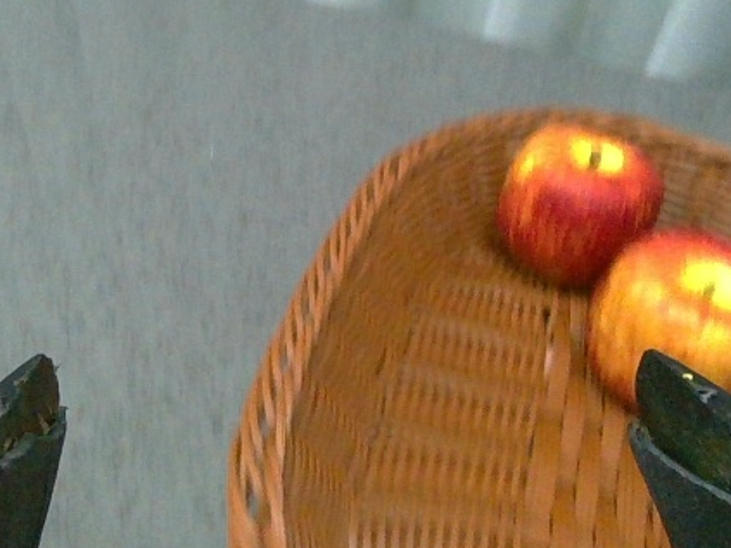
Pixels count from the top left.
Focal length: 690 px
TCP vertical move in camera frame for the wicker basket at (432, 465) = down
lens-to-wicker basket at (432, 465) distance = 26.9 cm
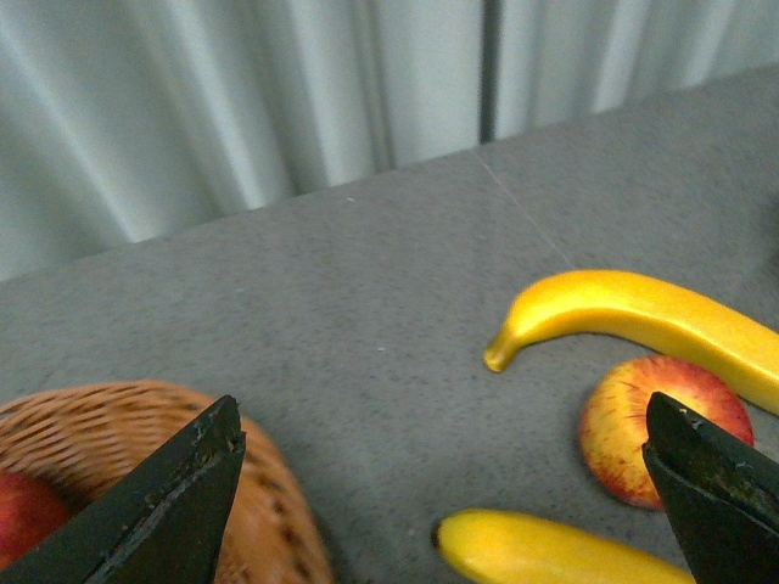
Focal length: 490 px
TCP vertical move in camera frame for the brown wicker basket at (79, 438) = down
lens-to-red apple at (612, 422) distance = 22.2 cm
